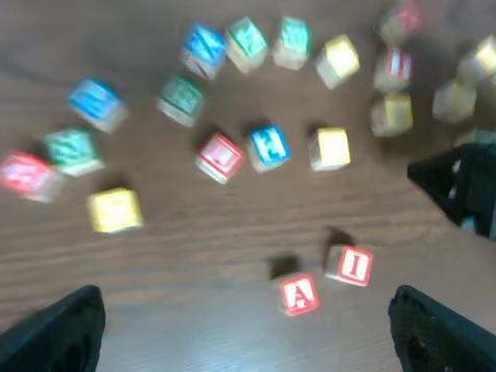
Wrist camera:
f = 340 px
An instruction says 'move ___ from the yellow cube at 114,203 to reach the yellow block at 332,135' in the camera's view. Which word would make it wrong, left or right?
Left

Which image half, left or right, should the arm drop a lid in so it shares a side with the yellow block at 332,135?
Right

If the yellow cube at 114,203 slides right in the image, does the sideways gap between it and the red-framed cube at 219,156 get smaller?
Yes

